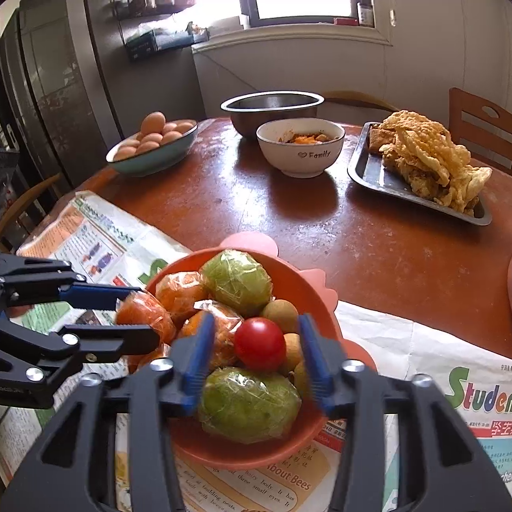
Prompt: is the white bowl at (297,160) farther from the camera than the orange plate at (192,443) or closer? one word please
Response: farther

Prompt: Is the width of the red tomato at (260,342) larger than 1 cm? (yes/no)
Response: yes

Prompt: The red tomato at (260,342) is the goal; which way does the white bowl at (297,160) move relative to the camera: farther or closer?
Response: closer

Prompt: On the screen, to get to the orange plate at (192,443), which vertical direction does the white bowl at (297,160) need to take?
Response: down

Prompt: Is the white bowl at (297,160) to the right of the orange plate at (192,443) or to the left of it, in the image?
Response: right

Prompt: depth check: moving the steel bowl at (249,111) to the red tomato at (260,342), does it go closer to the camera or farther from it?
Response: closer

